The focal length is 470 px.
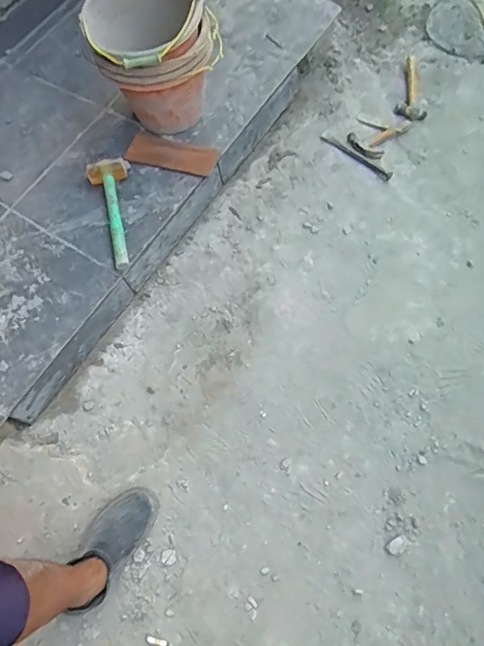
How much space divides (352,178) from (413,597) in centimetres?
104.7

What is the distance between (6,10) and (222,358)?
1307 mm

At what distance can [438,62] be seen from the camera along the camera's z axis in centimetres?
160.1

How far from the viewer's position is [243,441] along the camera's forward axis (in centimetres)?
106.1

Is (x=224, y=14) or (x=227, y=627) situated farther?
(x=224, y=14)

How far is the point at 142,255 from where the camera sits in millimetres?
1164

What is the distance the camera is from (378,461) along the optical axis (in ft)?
3.446

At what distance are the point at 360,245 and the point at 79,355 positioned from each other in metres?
0.779

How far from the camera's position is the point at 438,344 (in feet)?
3.773

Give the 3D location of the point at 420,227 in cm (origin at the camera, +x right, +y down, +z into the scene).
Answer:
(49.3, -26.3, 128.9)

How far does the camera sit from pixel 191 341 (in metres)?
1.150

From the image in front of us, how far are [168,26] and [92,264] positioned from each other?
697mm

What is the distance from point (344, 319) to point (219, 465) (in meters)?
0.464

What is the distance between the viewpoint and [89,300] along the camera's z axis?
3.630 ft

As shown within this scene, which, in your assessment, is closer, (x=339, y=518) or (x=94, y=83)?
(x=339, y=518)

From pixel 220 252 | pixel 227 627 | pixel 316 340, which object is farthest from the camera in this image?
pixel 220 252

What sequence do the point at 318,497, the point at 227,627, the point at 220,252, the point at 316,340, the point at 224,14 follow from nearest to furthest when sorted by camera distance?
the point at 227,627 → the point at 318,497 → the point at 316,340 → the point at 220,252 → the point at 224,14

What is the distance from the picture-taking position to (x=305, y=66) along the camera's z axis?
1498 mm

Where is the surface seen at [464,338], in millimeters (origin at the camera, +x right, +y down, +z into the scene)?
(555, 39, 1159)

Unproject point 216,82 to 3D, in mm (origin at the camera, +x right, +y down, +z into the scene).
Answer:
(-75, -704, 1364)

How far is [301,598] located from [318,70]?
1484mm

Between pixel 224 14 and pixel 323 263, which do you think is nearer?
pixel 323 263

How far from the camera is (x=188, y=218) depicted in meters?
1.267
